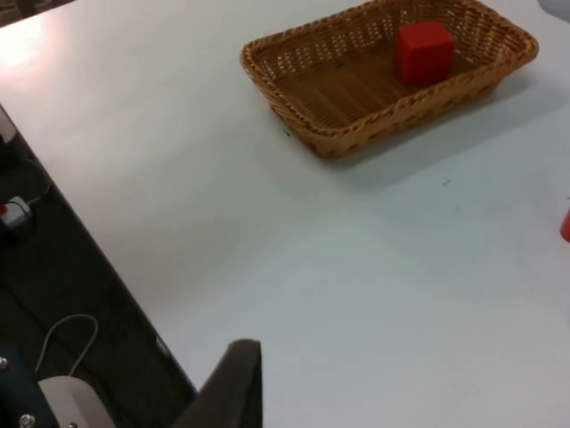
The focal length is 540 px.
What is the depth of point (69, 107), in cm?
66.5
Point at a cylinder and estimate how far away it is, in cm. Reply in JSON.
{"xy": [565, 225], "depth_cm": 48.4}
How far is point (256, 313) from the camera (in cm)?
45.5
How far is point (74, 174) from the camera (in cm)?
58.5
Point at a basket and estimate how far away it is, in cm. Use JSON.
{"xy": [276, 93], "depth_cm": 55.6}
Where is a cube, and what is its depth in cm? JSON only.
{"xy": [424, 53], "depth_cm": 59.3}
